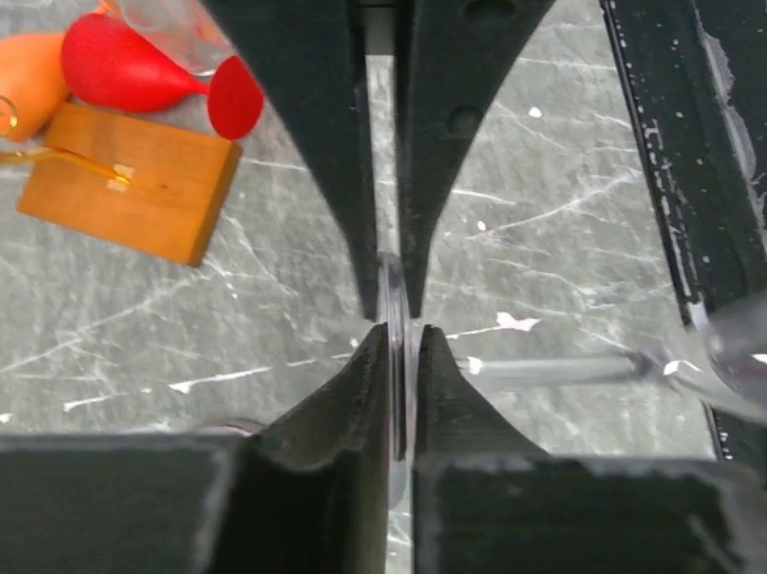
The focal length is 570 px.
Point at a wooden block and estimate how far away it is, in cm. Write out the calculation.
Location: (152, 215)
Opposite edges: (110, 239), (146, 122)
Size in the image = sqrt((146 - 110)^2 + (239 - 122)^2) = 122 px
True size: about 11.7 cm
Distance = focal length * true size / size in the image = 570 * 11.7 / 122 = 54.7 cm
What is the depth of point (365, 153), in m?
0.12
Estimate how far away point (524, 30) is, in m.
0.09
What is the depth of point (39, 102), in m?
0.55
